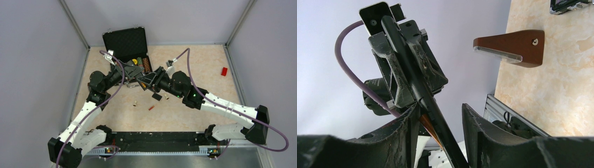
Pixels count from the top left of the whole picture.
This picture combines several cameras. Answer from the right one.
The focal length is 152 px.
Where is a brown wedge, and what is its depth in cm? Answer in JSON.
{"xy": [510, 47], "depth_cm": 42.9}
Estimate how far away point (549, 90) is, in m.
0.419
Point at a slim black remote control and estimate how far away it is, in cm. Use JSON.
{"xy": [412, 80], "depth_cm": 12.6}
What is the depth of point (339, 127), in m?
0.652
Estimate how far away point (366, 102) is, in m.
0.260
